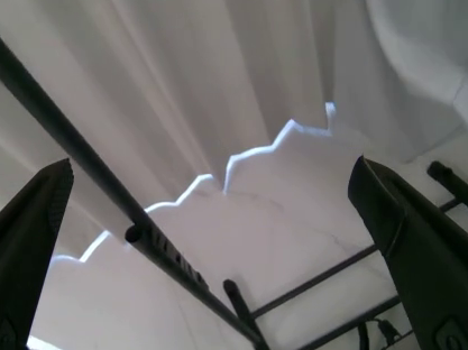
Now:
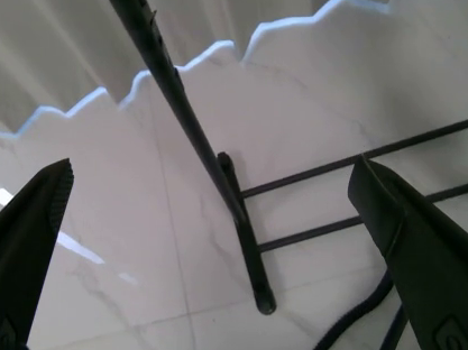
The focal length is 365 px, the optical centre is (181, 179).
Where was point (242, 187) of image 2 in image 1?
[251, 309]
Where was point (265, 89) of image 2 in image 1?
[248, 213]
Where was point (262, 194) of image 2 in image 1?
[269, 312]
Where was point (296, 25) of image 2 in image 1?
[260, 154]
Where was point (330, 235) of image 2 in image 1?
[333, 340]
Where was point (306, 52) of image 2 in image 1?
[274, 176]
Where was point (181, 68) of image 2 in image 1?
[172, 204]
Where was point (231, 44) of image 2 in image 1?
[210, 176]
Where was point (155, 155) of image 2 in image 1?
[168, 288]
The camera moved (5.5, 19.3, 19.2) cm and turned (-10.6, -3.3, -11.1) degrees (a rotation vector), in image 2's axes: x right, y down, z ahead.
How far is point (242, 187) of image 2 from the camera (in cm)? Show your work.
Match in image 1: (251, 309)
Lens distortion: small
Corrected for the turn = (251, 309) rotated by (10.6, 3.3, 11.1) degrees = (250, 251)
Parallax in y = 251 − 187 = 64 px
Pixels from centre = 251 − 179 = 72 px
Depth = (focal length × move down − pixels from centre × move ahead) ÷ parallax = (365 × 19.3 − 72 × 19.2) ÷ 64 = (7044.5 − 1382.4) ÷ 64 = 5662.1 ÷ 64 = 88.5 cm
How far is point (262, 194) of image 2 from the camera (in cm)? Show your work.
Match in image 1: (269, 312)
Lens distortion: small
Corrected for the turn = (269, 312) rotated by (10.6, 3.3, 11.1) degrees = (266, 257)
Parallax in y = 257 − 194 = 63 px
Pixels from centre = 257 − 179 = 78 px
Depth = (focal length × move down − pixels from centre × move ahead) ÷ parallax = (365 × 19.3 − 78 × 19.2) ÷ 63 = (7044.5 − 1497.6) ÷ 63 = 5546.9 ÷ 63 = 88.0 cm
